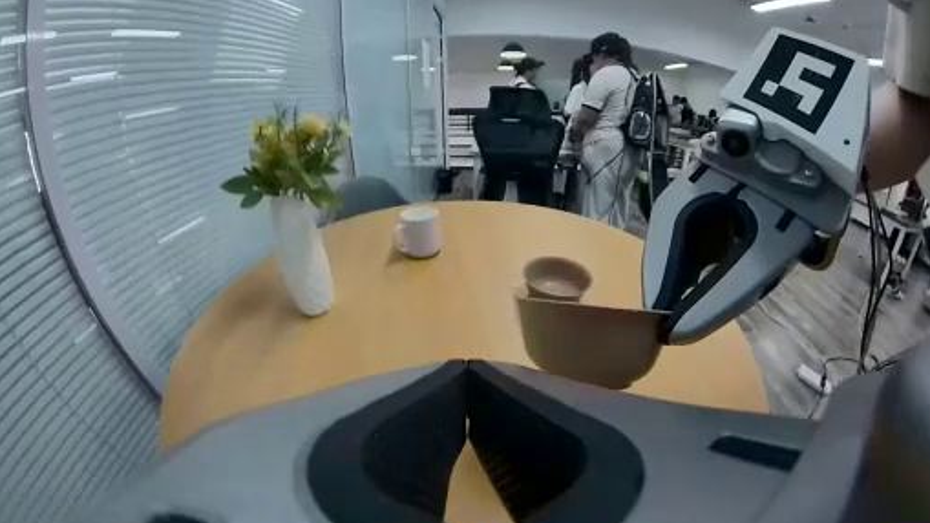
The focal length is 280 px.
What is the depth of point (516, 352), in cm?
35.6
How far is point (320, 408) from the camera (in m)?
0.06
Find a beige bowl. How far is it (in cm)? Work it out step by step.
Pixel: (554, 278)
Edges: (525, 278), (591, 278)
Size in pixels = 591 - 525 = 66 px
Physical size ≈ 11.4 cm
Distance from the camera = focal length × physical size / size in pixels = 280 × 11.4 / 66 = 48.4 cm
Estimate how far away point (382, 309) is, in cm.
44.3
